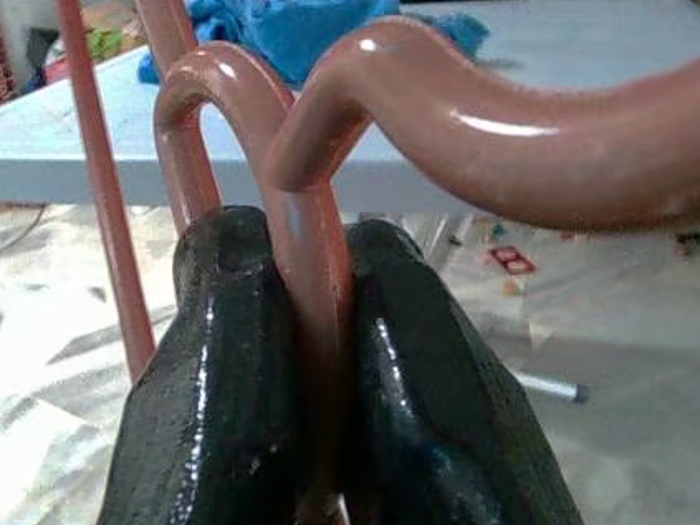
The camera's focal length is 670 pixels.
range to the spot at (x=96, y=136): 16.6 centimeters
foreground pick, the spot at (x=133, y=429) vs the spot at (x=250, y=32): the spot at (x=133, y=429)
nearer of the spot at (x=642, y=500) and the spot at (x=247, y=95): the spot at (x=247, y=95)
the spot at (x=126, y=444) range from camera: 6.0 centimeters
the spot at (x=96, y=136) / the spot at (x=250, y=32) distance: 49.6 centimeters
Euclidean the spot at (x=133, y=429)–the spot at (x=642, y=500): 113.5 centimeters
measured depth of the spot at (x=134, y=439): 5.9 centimeters
